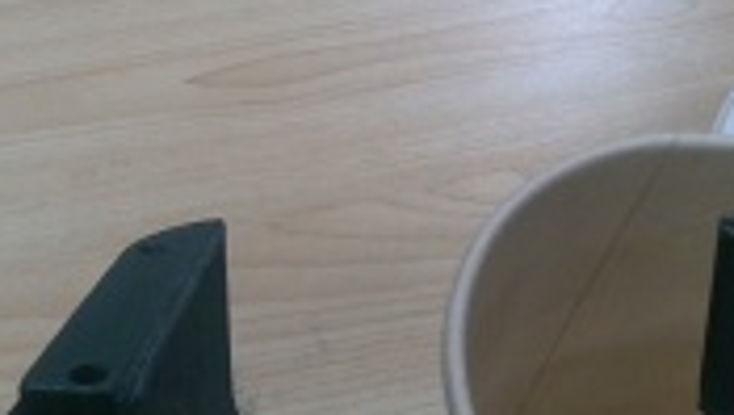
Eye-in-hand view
1. Now determine: the point at (547, 111) or the point at (69, 408), which is farther from the camera? Reply in plain English.
The point at (547, 111) is farther.
2. What's the depth of the point at (635, 215) in this frame? Reply in plain English.
Roughly 12.7 cm from the viewpoint.
3. How far is the point at (727, 48) away from the point at (547, 111)? Reply in plain English.
It comes to 6.6 cm.
